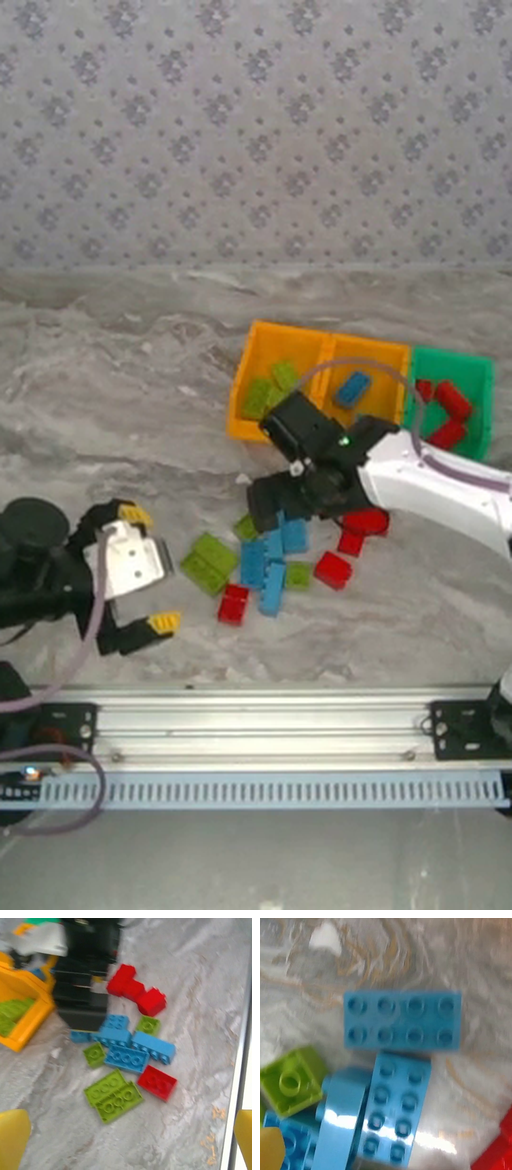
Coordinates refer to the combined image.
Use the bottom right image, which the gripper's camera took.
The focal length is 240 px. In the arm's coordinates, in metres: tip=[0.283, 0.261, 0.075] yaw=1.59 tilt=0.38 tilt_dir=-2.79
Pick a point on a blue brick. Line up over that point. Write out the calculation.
Blue brick: at (396, 1111)
Where the gripper would land: (409, 1103)
Offset right in the picture: about -0.008 m
Offset up in the picture: about -0.006 m
Picture right, in the arm's axes = (cos(yaw), sin(yaw)) = (cos(1.59), sin(1.59)) = (-0.019, 1.000)
Picture up, in the arm's axes = (-sin(yaw), cos(yaw)) = (-1.000, -0.019)
Move = offset right * picture right + offset up * picture up = -0.008 * (-0.019, 1.000) + (-0.006) * (-1.000, -0.019) = (0.006, -0.008) m
Goal = tip + move = (0.283, 0.261) + (0.006, -0.008) = (0.289, 0.253) m
Distance to move = sqrt(0.006^2 + (-0.008)^2) = 0.010 m
Already lined up (within 0.02 m)? 0.010 < 0.02, so yes
